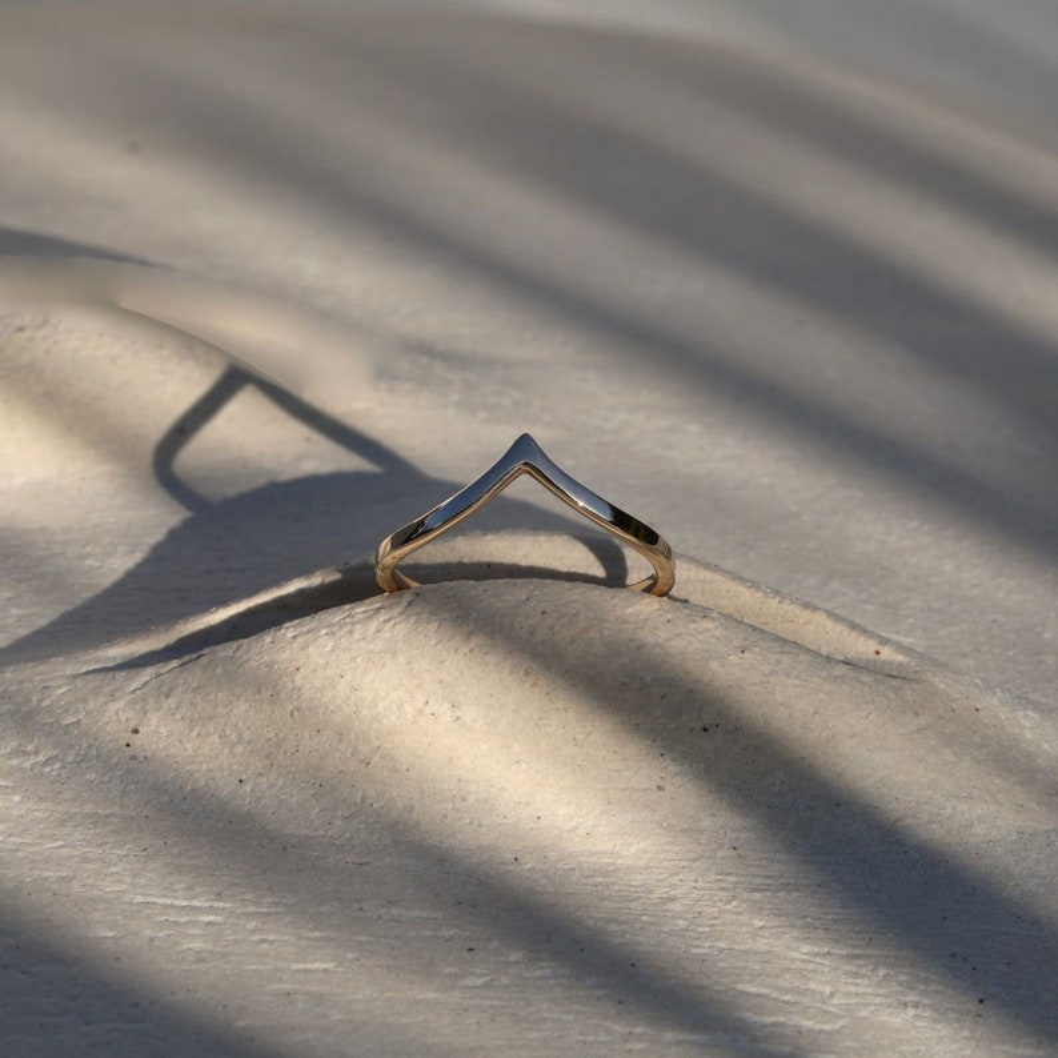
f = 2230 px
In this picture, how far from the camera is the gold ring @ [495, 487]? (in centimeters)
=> Approx. 14.9 cm.
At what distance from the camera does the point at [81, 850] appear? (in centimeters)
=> Approx. 13.6 cm.
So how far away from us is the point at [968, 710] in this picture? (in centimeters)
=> Approx. 15.7 cm.
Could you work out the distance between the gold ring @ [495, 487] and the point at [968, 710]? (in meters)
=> Approx. 0.037 m.
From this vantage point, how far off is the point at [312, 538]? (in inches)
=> Approx. 7.0 in.
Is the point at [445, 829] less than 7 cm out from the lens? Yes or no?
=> No.
